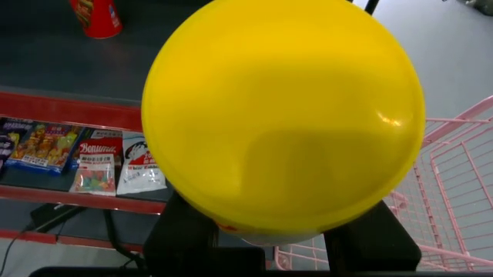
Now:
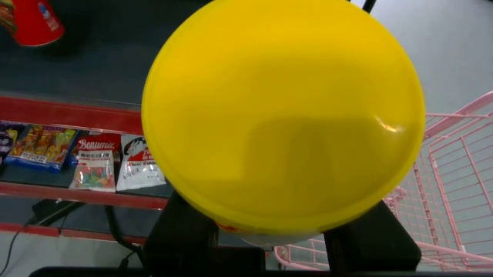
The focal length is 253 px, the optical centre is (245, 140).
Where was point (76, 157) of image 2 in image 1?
[77, 161]
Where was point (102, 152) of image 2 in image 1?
[104, 156]
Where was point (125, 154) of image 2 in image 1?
[126, 158]
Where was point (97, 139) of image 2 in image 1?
[98, 143]
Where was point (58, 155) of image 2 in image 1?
[59, 158]
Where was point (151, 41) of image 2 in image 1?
[155, 42]
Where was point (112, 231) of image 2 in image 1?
[110, 238]
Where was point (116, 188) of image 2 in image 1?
[116, 191]
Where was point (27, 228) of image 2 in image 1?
[24, 234]
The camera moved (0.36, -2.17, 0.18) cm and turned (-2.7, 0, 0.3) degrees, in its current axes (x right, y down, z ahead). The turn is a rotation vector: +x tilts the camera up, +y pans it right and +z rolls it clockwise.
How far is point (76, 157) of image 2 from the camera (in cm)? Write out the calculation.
Match in image 1: (77, 161)
Lens distortion: small
Corrected for the turn = (77, 161) rotated by (2.7, 0, -0.3) degrees = (78, 150)
Parallax in y = 150 - 157 = -7 px, too small to triangulate
Depth ≈ 74.3 cm
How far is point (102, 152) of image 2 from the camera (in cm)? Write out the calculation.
Match in image 1: (104, 156)
Lens distortion: small
Corrected for the turn = (104, 156) rotated by (2.7, 0, -0.3) degrees = (104, 145)
Parallax in y = 145 - 152 = -7 px, too small to triangulate
Depth ≈ 72.9 cm
